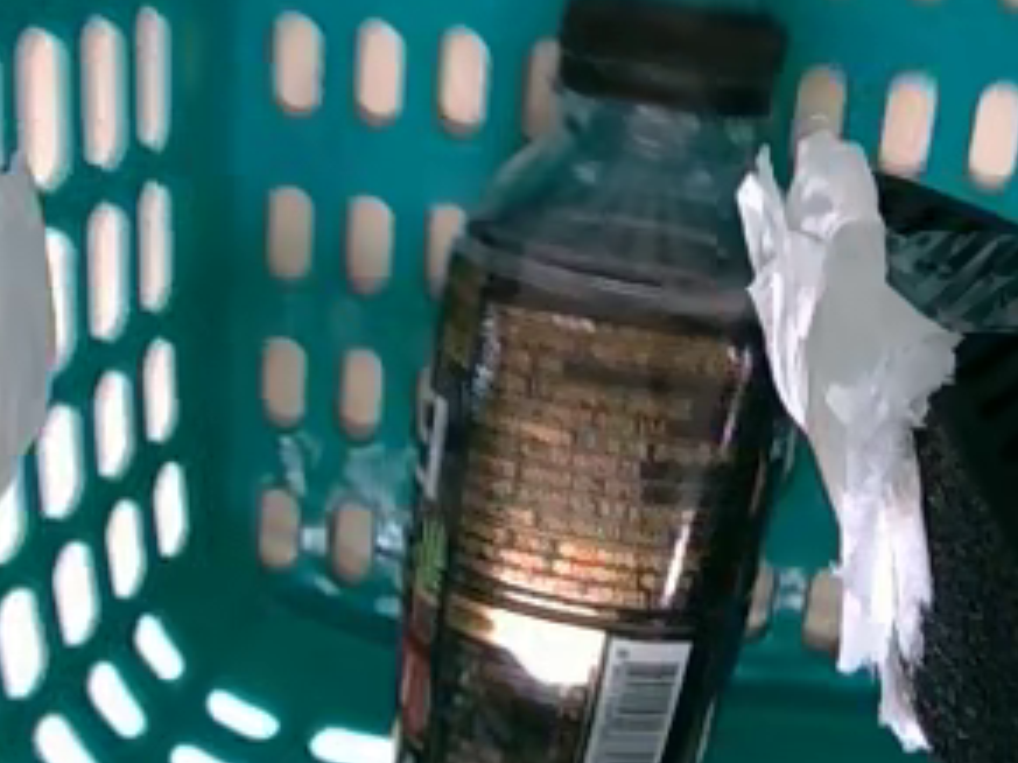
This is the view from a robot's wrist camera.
After applying np.flipud to the image, which would appear lower, the bottle near 599,421 or the black cap near 638,47?
Answer: The black cap.
Would the claim that the black cap near 638,47 is smaller than the bottle near 599,421 be incorrect for the real objects?
Answer: No.
